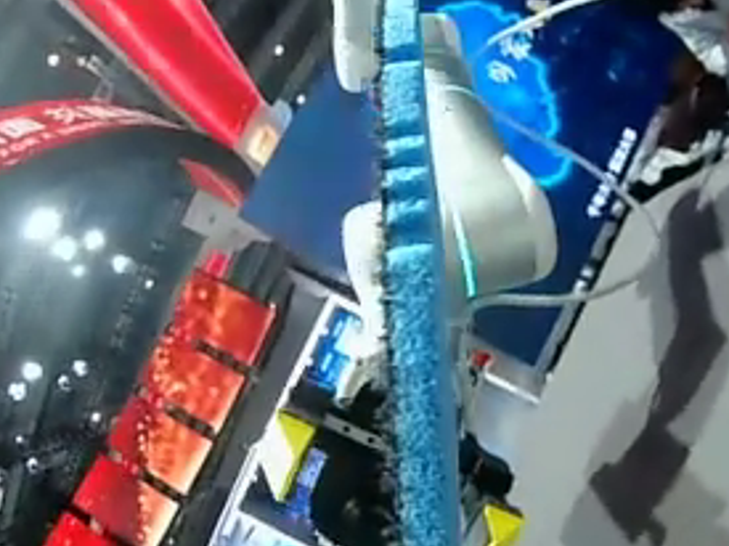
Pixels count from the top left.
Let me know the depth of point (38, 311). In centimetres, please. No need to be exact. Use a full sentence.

Point (38, 311) appears at a camera distance of 545 centimetres.

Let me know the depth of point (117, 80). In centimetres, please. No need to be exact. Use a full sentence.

From the viewpoint of this photo, point (117, 80) is 521 centimetres away.

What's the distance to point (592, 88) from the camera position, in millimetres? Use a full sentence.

The depth of point (592, 88) is 2329 millimetres.

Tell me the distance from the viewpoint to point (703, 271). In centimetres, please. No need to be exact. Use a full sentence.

The depth of point (703, 271) is 54 centimetres.

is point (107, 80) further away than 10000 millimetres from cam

No

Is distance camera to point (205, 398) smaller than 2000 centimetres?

Yes

